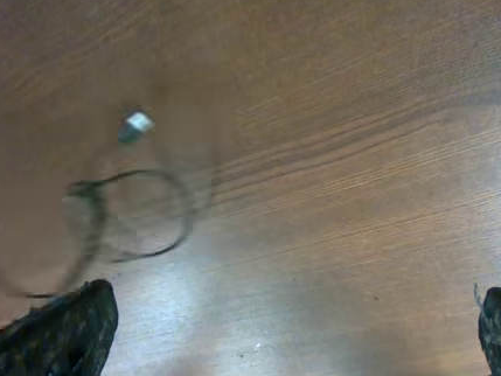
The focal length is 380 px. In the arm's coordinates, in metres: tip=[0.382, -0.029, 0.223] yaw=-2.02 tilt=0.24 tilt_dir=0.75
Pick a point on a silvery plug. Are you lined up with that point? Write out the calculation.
Silvery plug: at (137, 126)
Where the gripper would land: (366, 115)
Error right in the picture ≈ -0.214 m
Error up in the picture ≈ -0.023 m
Picture right, in the arm's axes = (cos(yaw), sin(yaw)) = (cos(-2.02), sin(-2.02)) = (-0.434, -0.901)
Picture up, in the arm's axes = (-sin(yaw), cos(yaw)) = (0.901, -0.434)
Move = error right × picture right + error up × picture up = -0.214 × (-0.434, -0.901) + (-0.023) × (0.901, -0.434) = (0.072, 0.203) m
New position = tip + move = (0.382, -0.029) + (0.072, 0.203) = (0.454, 0.174) m
Distance to move = √(0.072² + 0.203²) = 0.215 m
Lined up (within 0.02 m)? 0.215 ≥ 0.02, so no
